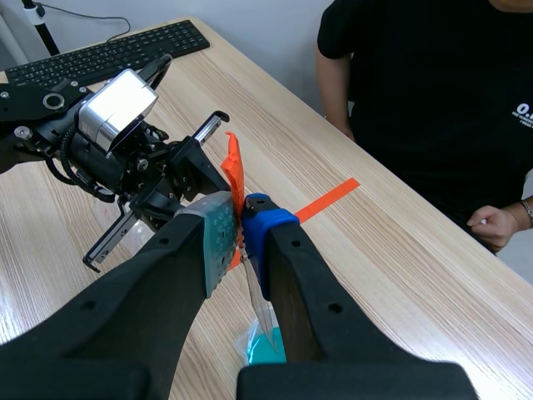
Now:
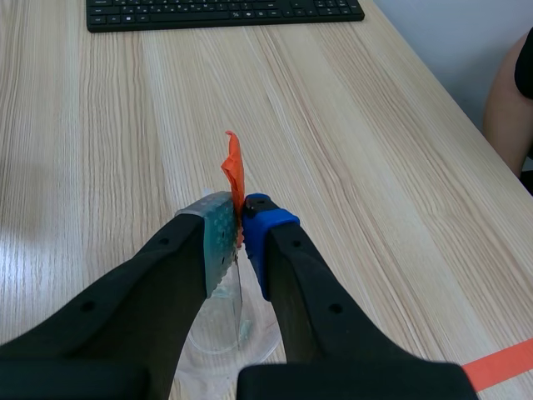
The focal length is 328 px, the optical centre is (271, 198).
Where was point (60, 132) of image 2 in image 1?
[24, 170]
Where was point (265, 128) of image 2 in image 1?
hidden
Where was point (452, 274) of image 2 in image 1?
[285, 176]
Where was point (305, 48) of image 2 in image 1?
[174, 76]
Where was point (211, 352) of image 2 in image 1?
hidden
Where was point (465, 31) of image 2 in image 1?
[285, 34]
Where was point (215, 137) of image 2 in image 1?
hidden
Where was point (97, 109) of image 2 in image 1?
hidden
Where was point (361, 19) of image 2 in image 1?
[208, 46]
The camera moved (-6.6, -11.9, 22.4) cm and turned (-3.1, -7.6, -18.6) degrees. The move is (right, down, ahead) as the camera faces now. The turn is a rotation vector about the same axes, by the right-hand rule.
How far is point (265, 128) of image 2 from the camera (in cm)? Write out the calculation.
Match in image 1: hidden, so can't triangulate
Estimated depth ≈ 38.5 cm
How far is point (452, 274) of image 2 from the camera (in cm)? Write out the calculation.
Match in image 1: (285, 176)
Lens distortion: small
Corrected for the turn = (285, 176) rotated by (3.1, 7.6, 18.6) degrees = (338, 171)
Parallax in x = 338 − 452 = -114 px
Pixels from centre = 338 − 271 = 67 px
Depth = (focal length × move right − pixels from centre × move ahead) ÷ parallax = (328 × (-6.6) − 67 × 22.4) ÷ (-114) = (-2164.8 − 1500.8) ÷ (-114) = -3665.6 ÷ (-114) = 32.2 cm
